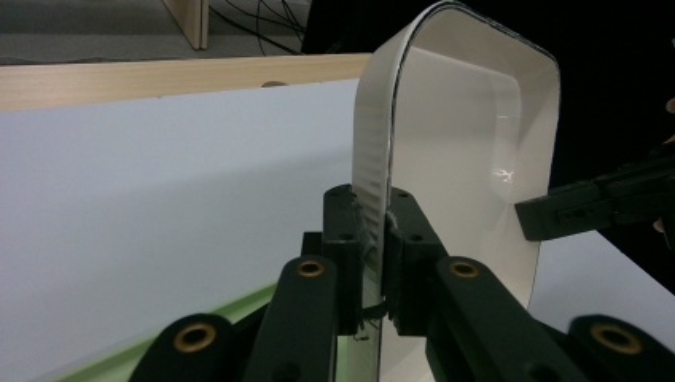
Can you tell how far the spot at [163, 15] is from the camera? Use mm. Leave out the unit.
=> 1625
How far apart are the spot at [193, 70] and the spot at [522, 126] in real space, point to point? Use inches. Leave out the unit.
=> 14.8
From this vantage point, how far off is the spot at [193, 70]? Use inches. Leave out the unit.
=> 16.5
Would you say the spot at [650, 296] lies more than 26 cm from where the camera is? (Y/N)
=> Y
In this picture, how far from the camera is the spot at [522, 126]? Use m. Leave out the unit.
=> 0.194
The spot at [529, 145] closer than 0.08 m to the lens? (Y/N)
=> N
